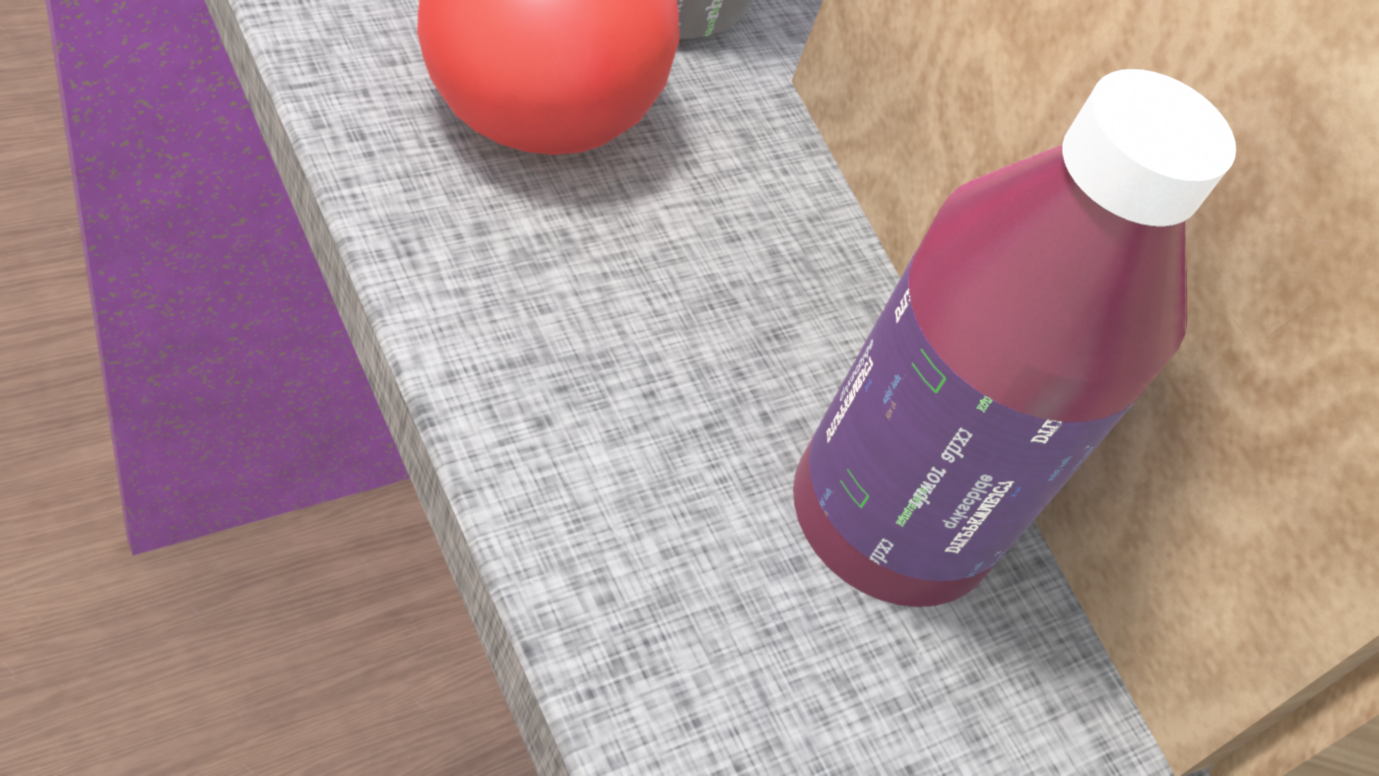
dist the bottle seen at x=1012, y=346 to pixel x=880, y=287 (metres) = 0.149
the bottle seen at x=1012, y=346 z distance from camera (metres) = 0.294
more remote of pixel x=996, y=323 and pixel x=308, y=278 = pixel x=308, y=278
